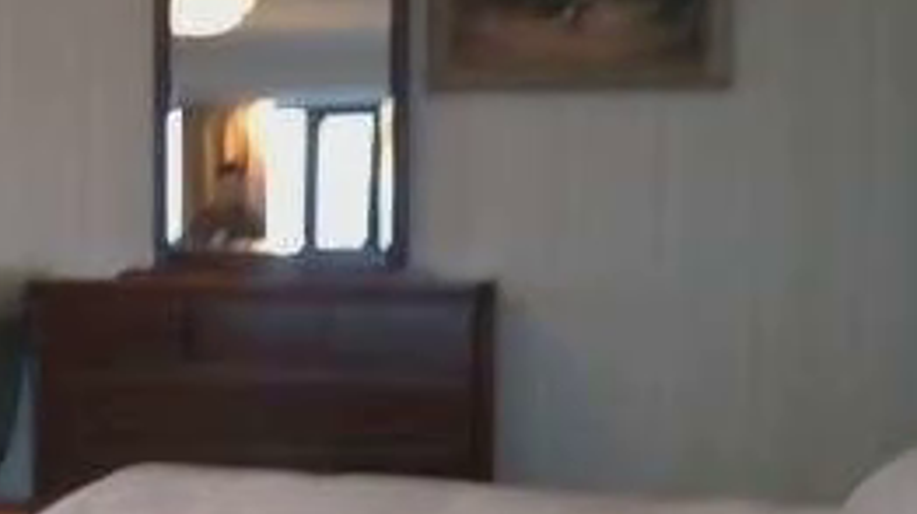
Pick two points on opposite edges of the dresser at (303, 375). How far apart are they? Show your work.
True size ~ 109.0 cm
Edge pixels: (35, 388), (493, 366)
Size in pixels = sqrt((493 - 35)**2 + (388 - 366)**2) = 459 px
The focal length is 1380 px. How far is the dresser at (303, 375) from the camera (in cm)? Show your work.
Distance = focal length * true size / size in pixels = 1380 * 109.0 / 459 = 327.7 cm
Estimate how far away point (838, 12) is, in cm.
342.1
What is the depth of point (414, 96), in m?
3.565
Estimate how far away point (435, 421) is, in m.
3.189
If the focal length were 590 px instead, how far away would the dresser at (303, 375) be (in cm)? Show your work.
Distance = focal length * true size / size in pixels = 590 * 109.0 / 459 = 140.1 cm
